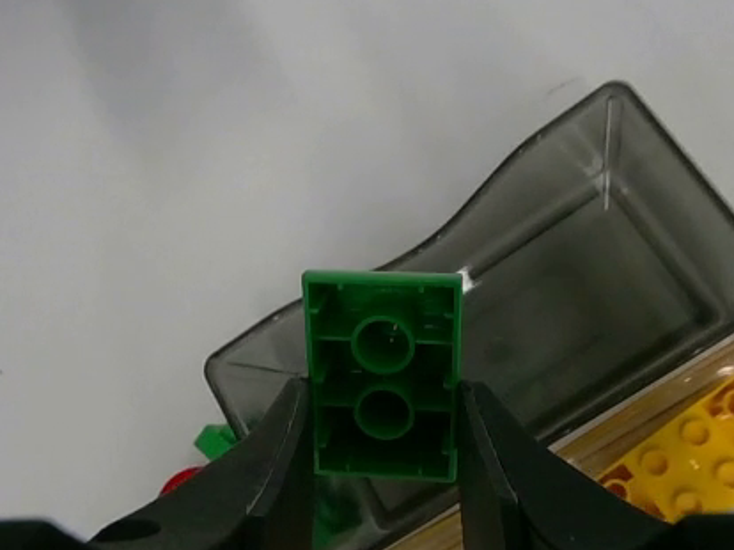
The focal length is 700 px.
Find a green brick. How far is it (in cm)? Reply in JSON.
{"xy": [383, 330], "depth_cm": 14.2}
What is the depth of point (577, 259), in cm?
26.5
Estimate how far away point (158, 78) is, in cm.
33.1
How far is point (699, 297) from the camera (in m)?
0.25
